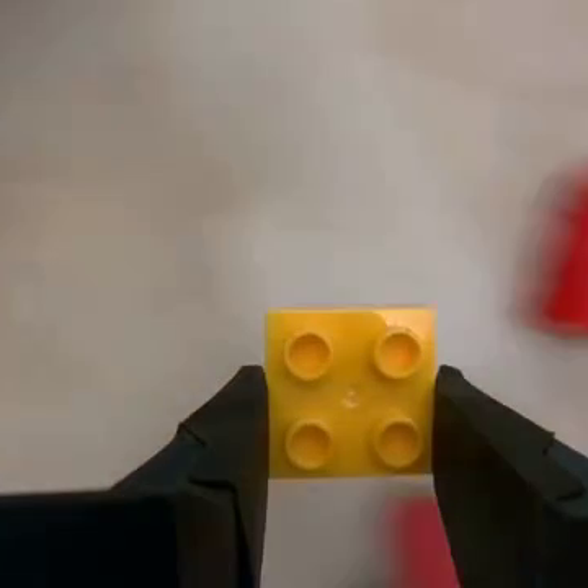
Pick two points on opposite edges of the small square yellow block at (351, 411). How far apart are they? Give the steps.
True size ≈ 3.1 cm
Endpoints: (349, 309), (353, 477)
Apparent size = √((353 - 349)² + (477 - 309)²) = 168 px
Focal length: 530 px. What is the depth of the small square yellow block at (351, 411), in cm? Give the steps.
Depth = focal length · true size / apparent size = 530 · 3.1 / 168 = 9.8 cm
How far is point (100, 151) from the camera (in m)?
0.239
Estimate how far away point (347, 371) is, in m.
0.096
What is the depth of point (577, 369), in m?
0.209
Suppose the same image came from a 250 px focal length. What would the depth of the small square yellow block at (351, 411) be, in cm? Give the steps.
Depth = focal length · true size / apparent size = 250 · 3.1 / 168 = 4.6 cm
